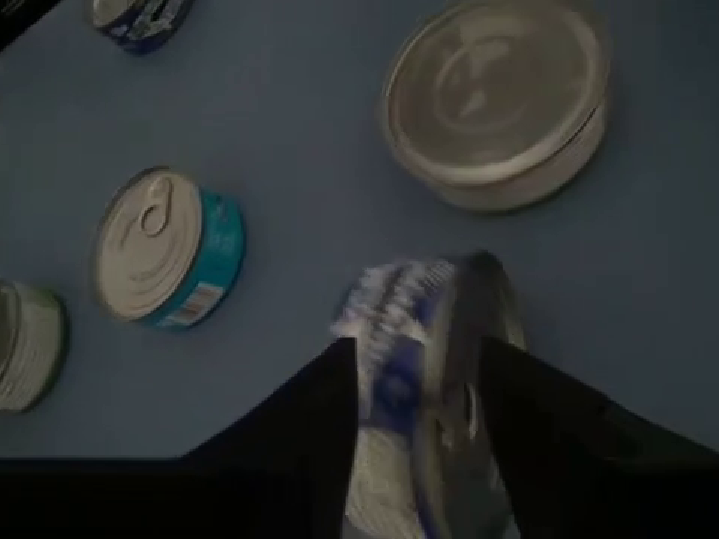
Input: Would nudging the blue-labelled can at pixel [170, 241] a little to the left in the camera's view make the gap between the blue-labelled can at pixel [170, 241] and the gripper smaller or larger?
Options: larger | smaller
Output: larger
Input: To swap the blue-labelled can at pixel [170, 241] and the silver-lidded can at pixel [493, 99], which way should someone at the camera slide the silver-lidded can at pixel [493, 99], left or right?
Options: left | right
Output: left
Input: If the image were mistakenly rotated 180 degrees, which side of centre would the blue-labelled tin at pixel [140, 23] land on, right or left?
Options: right | left
Output: right
Input: Suppose the silver-lidded can at pixel [493, 99] moved straight down the image without any sideways drift. Would it end up in the right half of the frame?
Options: yes | no
Output: yes
Input: If the left and right halves of the photo were swapped, would the part of the blue-labelled tin at pixel [140, 23] end up in the left half?
Options: no | yes
Output: no
